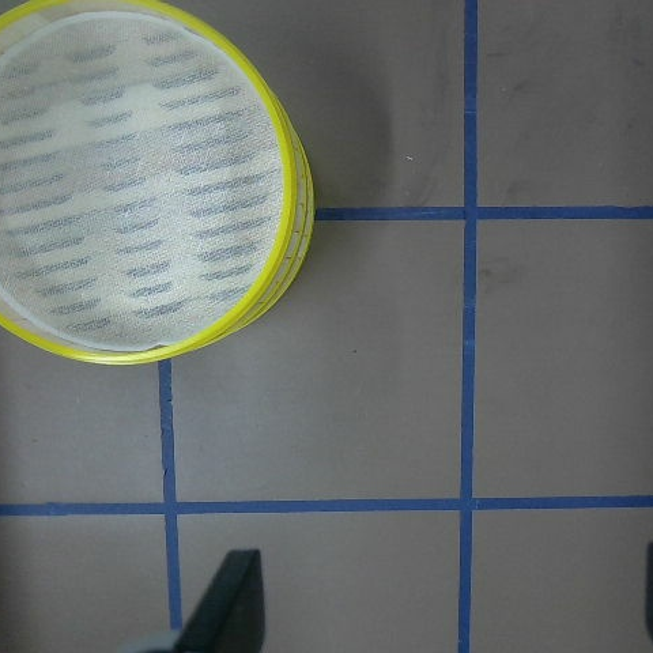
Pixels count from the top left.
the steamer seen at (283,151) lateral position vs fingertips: 3.2 inches left.
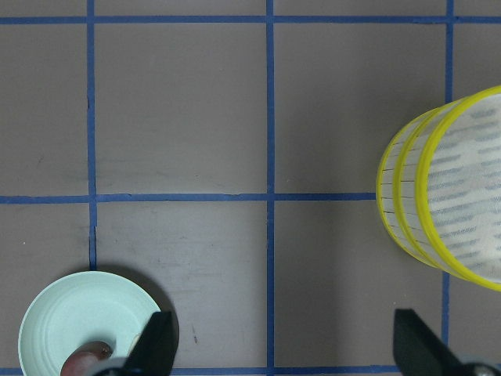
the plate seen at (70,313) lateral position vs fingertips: 10.2 inches left.
